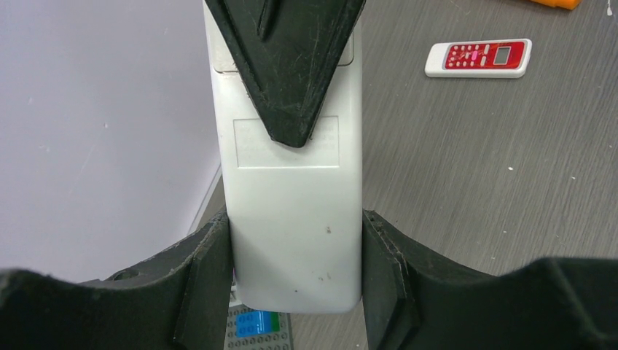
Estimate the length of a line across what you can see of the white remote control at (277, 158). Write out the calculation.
Real span ≈ 5.1 cm
Endpoints: (222, 160), (362, 157)
Span in pixels = √((362 - 222)² + (160 - 157)²) = 140 px
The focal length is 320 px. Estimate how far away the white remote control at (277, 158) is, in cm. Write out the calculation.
Depth = focal length · real span / span in pixels = 320 · 5.1 / 140 = 11.7 cm
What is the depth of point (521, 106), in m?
0.411
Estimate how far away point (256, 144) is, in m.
0.112
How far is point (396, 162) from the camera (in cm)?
48.0
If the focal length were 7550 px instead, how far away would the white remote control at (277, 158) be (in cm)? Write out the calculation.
Depth = focal length · real span / span in pixels = 7550 · 5.1 / 140 = 275.0 cm
